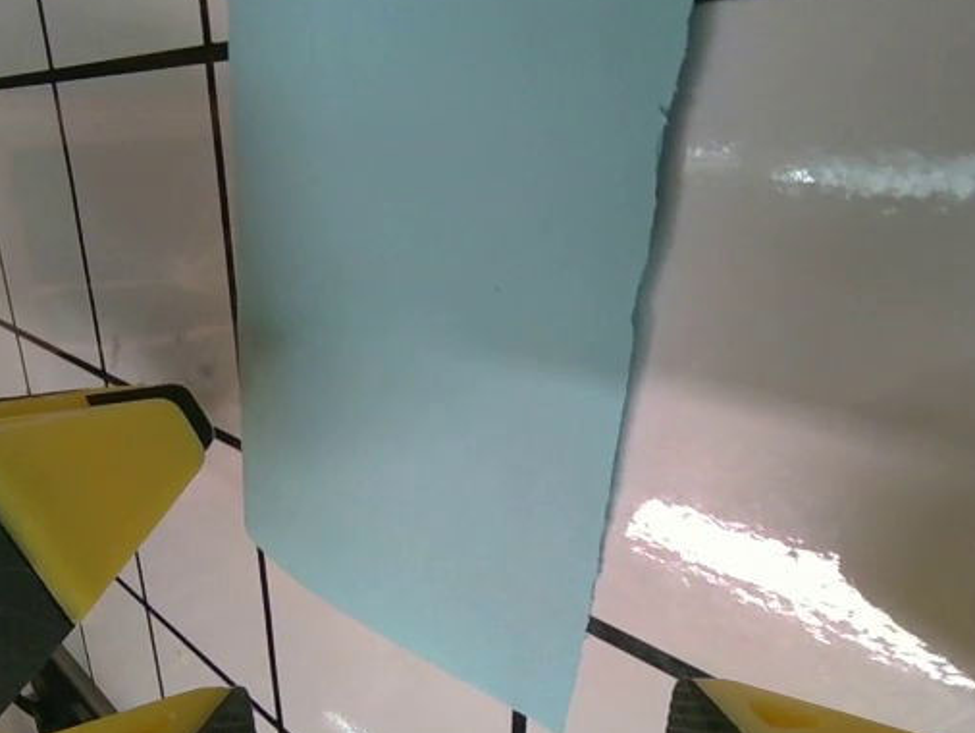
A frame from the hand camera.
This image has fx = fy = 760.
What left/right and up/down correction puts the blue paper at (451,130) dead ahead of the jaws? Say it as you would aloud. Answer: Zero centimetres to the left, then six centimetres up
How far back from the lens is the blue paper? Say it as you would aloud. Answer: Thirteen centimetres
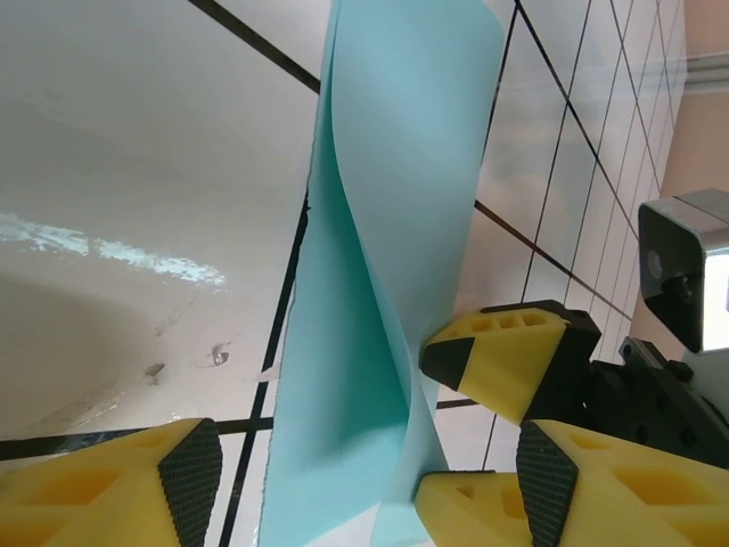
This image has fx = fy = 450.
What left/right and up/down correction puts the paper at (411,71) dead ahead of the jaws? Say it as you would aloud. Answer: Two centimetres to the right, then seven centimetres up
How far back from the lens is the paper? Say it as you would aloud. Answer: Sixteen centimetres
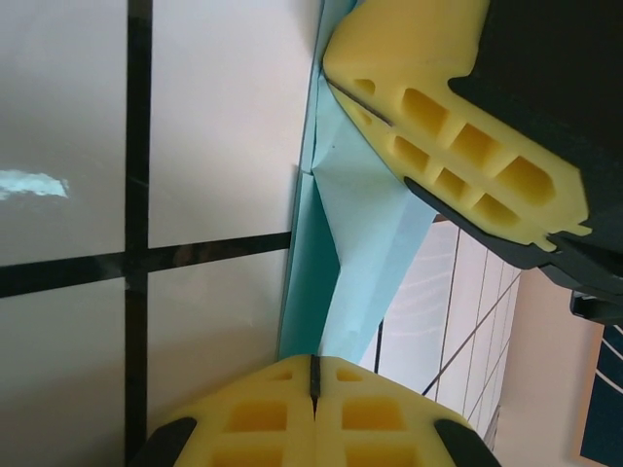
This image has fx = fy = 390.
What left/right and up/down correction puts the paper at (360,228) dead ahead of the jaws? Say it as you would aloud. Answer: One centimetre to the right, then three centimetres up
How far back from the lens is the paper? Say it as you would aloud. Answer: Eleven centimetres
